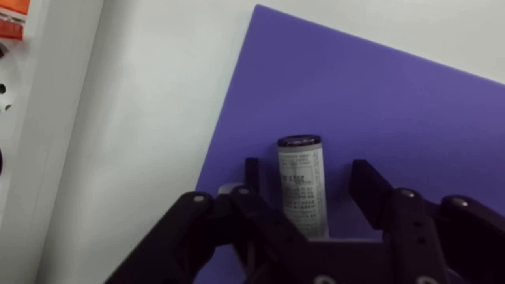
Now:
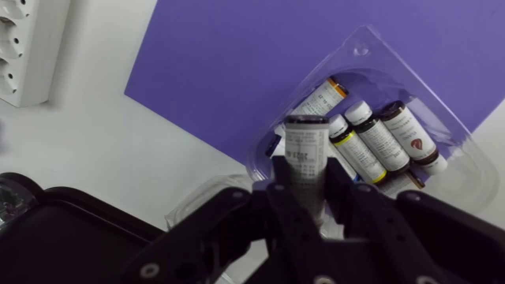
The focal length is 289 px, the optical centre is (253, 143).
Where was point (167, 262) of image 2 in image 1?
on the gripper
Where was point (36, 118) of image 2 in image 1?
out of view
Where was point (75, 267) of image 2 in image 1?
out of view
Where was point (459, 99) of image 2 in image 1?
out of view
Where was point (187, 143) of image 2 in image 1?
out of view
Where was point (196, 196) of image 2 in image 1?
out of view
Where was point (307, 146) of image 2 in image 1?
moved
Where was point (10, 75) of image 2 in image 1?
out of view
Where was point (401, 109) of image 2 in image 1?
out of view
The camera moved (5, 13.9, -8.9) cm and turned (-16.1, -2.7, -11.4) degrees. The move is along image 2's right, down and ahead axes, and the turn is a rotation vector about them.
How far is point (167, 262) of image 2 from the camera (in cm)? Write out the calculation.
Same point in image 1: it moves with the camera, so can't triangulate
Depth by eye ≈ 8.3 cm
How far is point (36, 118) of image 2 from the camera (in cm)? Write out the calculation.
Same point in image 1: out of view, so can't triangulate
Depth by eye ≈ 35.9 cm
